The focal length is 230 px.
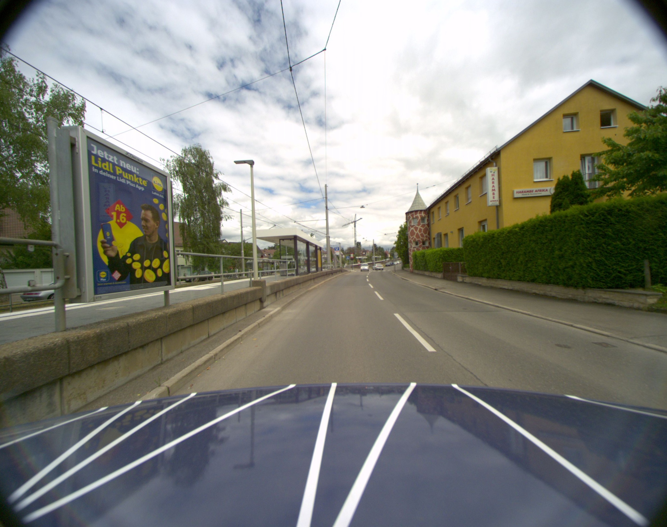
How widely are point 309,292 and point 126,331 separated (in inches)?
410

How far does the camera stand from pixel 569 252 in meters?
7.55

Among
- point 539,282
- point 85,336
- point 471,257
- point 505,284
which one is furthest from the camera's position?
point 471,257

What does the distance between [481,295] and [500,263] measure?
6.30ft

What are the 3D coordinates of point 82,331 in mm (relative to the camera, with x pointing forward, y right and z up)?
(3092, -3334, -857)

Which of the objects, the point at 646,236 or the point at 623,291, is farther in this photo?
the point at 623,291

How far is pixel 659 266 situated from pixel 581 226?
1.81 m

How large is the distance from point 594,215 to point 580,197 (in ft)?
19.2

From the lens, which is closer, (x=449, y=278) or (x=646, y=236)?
(x=646, y=236)

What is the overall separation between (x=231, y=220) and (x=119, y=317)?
24.6m

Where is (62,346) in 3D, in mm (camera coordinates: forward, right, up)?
(2452, -2849, -837)

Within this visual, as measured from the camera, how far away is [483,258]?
12.5 m

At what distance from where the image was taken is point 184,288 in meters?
4.20

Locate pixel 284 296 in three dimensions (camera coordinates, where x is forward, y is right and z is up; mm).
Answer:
(10192, -2192, -1318)

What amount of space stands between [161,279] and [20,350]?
147cm

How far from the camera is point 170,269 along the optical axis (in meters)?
3.83

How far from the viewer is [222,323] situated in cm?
509

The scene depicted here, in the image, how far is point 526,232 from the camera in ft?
30.6

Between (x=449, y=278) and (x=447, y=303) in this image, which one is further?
(x=449, y=278)

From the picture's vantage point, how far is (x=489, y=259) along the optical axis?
11884 mm

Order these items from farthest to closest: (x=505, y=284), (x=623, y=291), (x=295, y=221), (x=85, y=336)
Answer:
(x=295, y=221) → (x=505, y=284) → (x=623, y=291) → (x=85, y=336)

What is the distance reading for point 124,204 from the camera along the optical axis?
3015 millimetres

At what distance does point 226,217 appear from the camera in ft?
86.1
